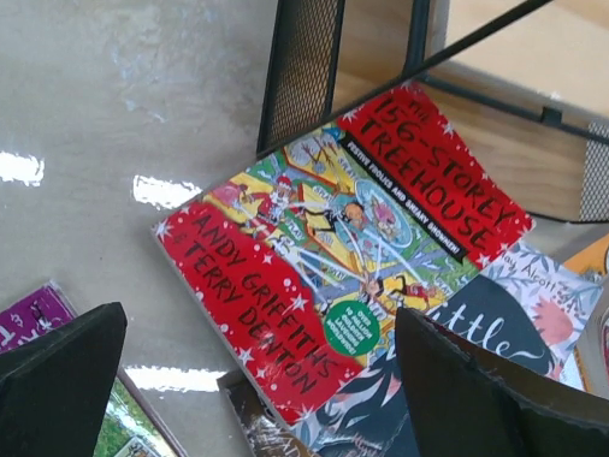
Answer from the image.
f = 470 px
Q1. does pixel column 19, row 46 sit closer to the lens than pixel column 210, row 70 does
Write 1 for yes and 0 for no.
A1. 1

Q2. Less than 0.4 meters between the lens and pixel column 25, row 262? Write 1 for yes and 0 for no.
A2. 1

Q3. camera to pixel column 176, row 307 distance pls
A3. Approx. 0.279 meters.

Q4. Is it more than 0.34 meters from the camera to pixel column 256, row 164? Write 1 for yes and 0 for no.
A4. 0

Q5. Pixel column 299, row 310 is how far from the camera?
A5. Approx. 0.256 meters.

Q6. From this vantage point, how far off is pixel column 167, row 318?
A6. Approx. 0.277 meters.

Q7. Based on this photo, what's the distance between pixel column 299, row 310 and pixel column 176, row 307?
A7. Approx. 0.078 meters.

